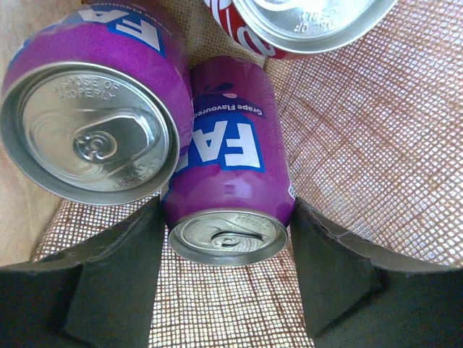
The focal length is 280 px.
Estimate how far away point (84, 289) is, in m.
0.063
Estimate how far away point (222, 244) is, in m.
0.125
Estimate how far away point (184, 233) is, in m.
0.118
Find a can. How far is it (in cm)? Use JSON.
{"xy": [227, 201], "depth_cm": 10.7}
